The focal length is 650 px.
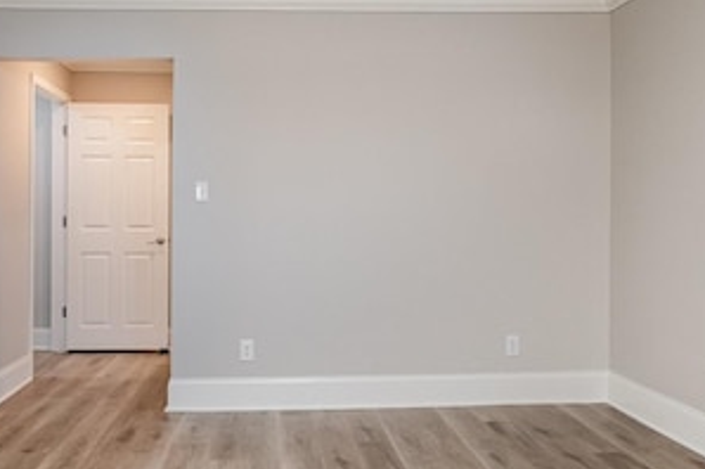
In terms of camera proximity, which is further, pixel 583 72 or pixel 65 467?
pixel 583 72

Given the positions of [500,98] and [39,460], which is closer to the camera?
[39,460]

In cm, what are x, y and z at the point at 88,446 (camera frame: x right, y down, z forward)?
(-133, 106, 311)

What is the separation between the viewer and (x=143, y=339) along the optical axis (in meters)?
5.58

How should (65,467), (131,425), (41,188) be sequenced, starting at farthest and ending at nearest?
1. (41,188)
2. (131,425)
3. (65,467)

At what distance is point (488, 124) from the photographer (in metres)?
4.03

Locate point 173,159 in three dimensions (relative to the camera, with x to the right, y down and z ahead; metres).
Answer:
(-1.07, -0.44, 3.77)

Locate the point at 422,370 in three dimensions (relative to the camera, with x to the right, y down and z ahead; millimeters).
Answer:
(408, 829, 3936)

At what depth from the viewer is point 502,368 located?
4.01 m

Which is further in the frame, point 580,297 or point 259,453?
point 580,297

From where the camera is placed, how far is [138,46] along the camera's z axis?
149 inches

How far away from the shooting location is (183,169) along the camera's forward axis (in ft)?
12.4

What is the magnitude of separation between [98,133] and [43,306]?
1619 millimetres

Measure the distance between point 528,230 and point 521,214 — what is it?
0.36 feet

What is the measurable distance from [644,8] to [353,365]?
2.60 metres

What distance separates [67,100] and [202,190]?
2.42m

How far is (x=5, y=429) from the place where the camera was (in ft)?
10.9

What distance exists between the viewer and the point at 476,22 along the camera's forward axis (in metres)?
4.00

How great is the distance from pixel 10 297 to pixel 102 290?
1559 millimetres

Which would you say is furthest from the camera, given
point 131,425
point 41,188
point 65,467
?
point 41,188

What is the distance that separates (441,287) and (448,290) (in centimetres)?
5

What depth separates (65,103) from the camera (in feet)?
17.8

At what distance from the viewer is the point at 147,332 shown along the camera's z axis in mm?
5586
